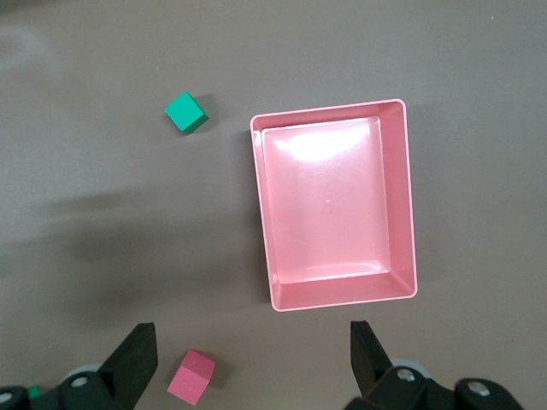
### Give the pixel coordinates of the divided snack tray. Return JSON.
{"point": null}

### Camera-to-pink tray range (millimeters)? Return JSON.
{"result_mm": 565}

